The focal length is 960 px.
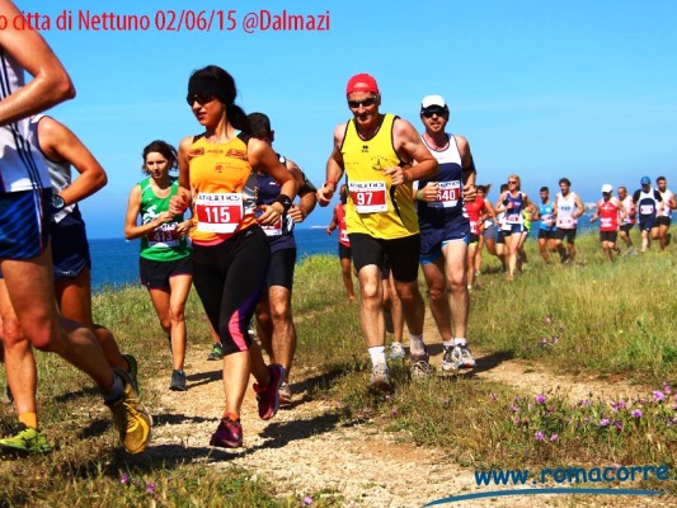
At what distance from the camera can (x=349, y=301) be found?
1524cm

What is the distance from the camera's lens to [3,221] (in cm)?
406

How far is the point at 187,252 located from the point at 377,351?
2.37 m

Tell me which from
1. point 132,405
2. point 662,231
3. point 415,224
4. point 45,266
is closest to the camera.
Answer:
point 45,266

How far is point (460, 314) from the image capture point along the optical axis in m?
8.59

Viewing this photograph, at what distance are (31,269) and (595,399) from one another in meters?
4.21

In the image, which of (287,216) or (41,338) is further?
(287,216)

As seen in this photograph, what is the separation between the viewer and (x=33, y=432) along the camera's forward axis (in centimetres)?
542

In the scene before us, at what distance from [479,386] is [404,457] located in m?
1.88

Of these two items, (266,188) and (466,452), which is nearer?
(466,452)

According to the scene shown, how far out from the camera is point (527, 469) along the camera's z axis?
4834 mm

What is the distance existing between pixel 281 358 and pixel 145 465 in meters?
2.33

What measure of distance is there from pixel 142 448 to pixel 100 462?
0.35 metres

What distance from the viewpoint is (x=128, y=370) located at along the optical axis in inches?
245

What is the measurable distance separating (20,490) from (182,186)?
99.4 inches

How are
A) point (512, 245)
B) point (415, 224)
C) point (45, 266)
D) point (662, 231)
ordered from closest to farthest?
point (45, 266) < point (415, 224) < point (512, 245) < point (662, 231)

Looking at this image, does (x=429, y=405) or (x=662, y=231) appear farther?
(x=662, y=231)

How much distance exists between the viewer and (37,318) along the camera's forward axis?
4.28m

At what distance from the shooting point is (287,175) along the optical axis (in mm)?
6172

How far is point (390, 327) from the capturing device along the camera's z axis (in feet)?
39.1

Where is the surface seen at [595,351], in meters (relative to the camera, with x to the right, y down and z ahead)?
(2.21, 0.84, 8.32)

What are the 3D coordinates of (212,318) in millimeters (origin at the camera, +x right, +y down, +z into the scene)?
(-801, 409, 6111)

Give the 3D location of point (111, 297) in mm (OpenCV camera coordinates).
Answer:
(-3946, 761, 16619)
